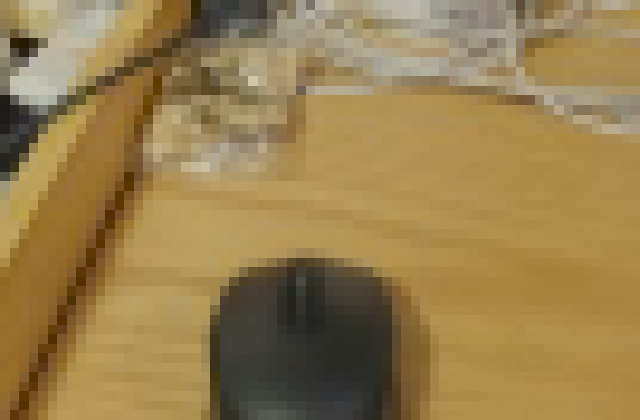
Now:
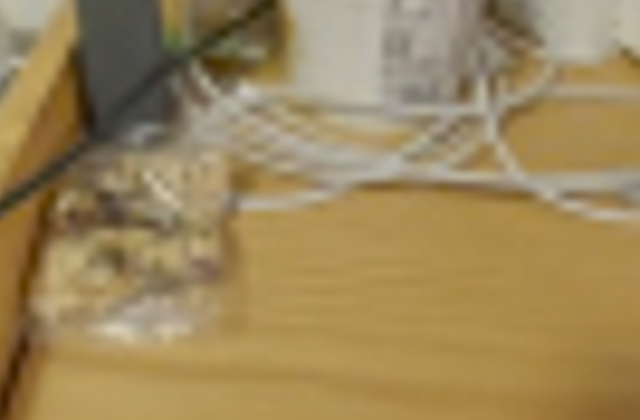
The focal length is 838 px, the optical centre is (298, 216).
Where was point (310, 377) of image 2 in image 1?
[341, 215]
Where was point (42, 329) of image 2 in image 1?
[148, 164]
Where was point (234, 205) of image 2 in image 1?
[303, 88]
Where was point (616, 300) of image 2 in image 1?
[590, 189]
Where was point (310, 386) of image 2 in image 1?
[340, 222]
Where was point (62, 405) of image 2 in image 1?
[155, 220]
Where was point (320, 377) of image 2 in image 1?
[348, 216]
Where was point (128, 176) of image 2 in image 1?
[224, 59]
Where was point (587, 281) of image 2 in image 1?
[570, 172]
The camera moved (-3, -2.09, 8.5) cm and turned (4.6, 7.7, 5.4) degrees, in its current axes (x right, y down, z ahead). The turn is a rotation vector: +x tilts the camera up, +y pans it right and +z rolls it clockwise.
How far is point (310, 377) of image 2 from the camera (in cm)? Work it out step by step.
Match in image 1: (341, 215)
Lens distortion: small
Corrected for the turn = (341, 215) rotated by (-4.6, -7.7, -5.4) degrees = (231, 284)
Shift in y = 284 − 377 = -93 px
Pixels from centre = 284 − 216 = 68 px
Depth = (focal length × move down − pixels from centre × move ahead) ÷ shift = (838 × (-2.09) − 68 × 8.5) ÷ (-93) = (-1751.42 − 578) ÷ (-93) = -2329.42 ÷ (-93) = 25.0 cm
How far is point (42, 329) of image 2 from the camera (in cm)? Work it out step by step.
Match in image 1: (148, 164)
Lens distortion: too large to triangulate
Estimated depth ≈ 25.6 cm
